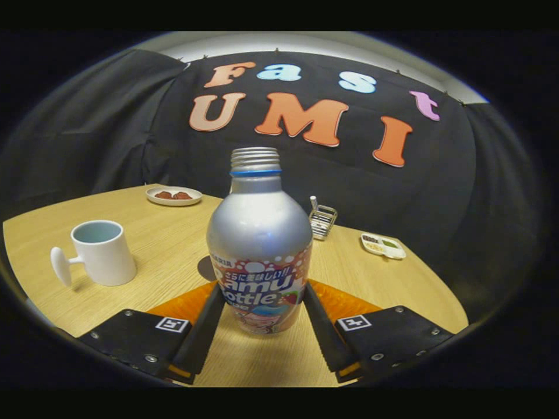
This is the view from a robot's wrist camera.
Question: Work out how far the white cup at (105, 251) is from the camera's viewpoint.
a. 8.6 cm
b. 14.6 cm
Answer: b

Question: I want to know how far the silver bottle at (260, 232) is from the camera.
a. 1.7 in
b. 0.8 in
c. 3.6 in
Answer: c

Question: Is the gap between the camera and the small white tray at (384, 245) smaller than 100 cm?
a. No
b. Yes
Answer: b

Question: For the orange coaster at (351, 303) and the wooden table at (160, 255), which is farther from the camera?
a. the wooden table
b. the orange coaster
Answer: a

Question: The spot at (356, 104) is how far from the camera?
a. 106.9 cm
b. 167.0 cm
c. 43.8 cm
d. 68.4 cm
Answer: d

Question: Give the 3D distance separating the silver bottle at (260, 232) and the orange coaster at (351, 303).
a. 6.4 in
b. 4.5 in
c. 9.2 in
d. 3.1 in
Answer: d

